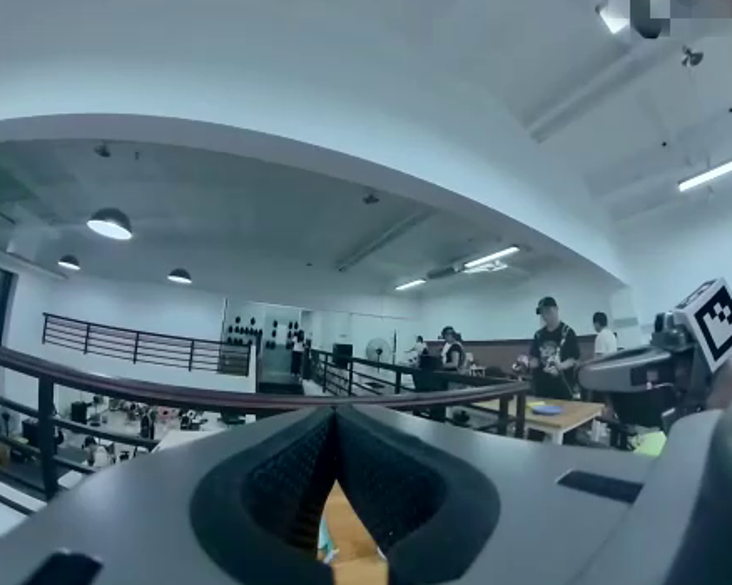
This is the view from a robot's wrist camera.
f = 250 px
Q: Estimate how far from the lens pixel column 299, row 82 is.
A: 1.13 m.
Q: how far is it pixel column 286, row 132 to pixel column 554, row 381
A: 2.84 m.
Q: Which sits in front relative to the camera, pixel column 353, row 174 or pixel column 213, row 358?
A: Pixel column 353, row 174.
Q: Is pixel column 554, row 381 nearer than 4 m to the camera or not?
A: Yes.
